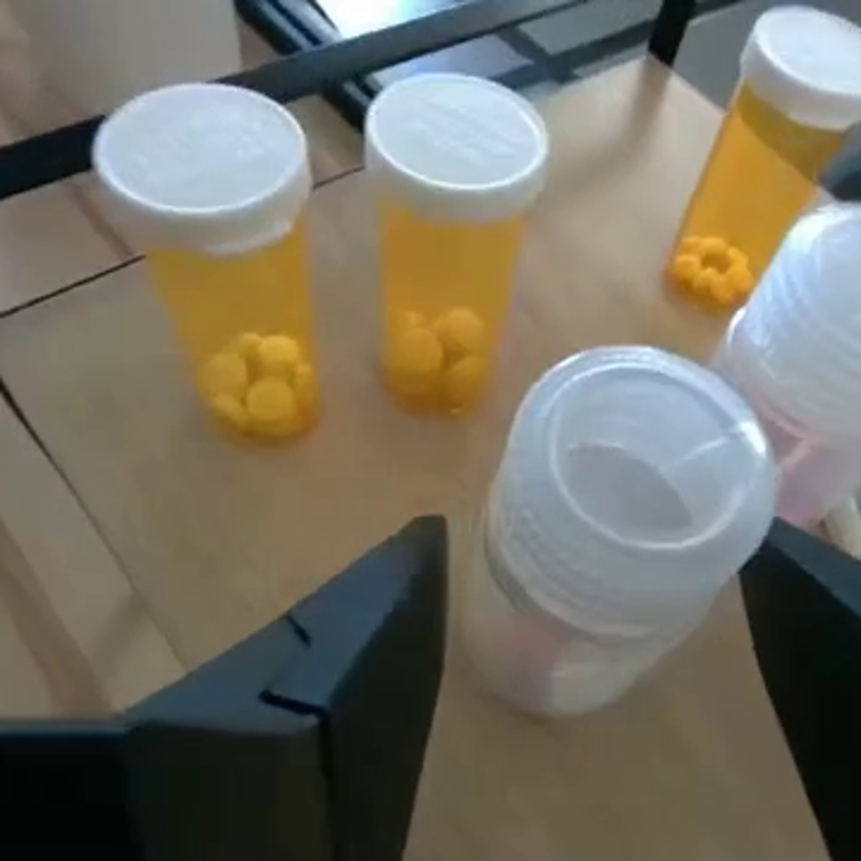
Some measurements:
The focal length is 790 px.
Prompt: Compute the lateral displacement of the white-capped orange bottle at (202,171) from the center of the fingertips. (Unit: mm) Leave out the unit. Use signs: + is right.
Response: -54

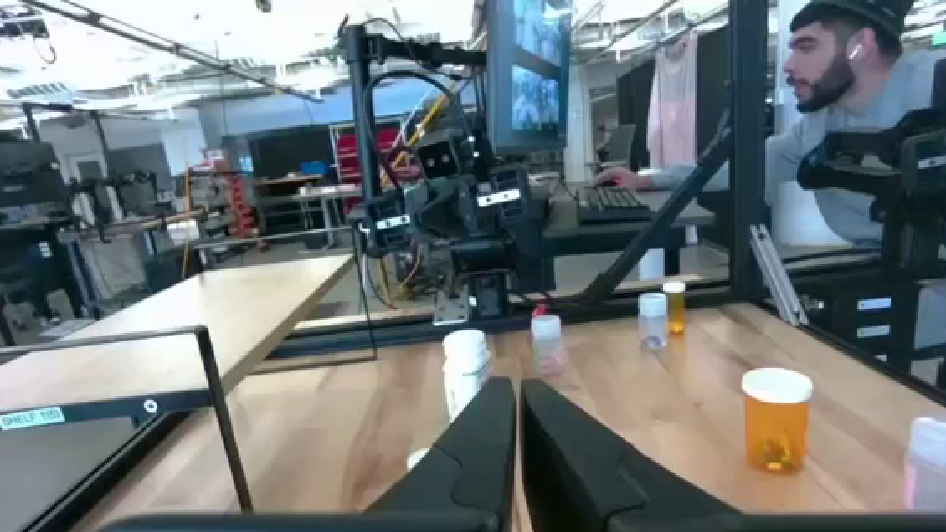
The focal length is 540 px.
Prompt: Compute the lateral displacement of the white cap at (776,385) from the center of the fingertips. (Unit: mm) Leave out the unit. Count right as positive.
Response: 187

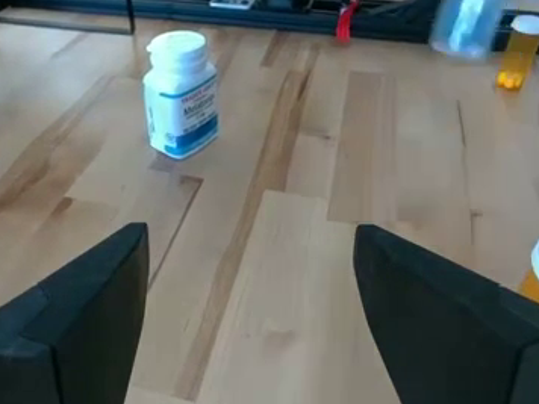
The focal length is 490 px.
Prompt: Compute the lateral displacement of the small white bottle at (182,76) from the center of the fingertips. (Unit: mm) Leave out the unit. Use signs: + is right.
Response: -29

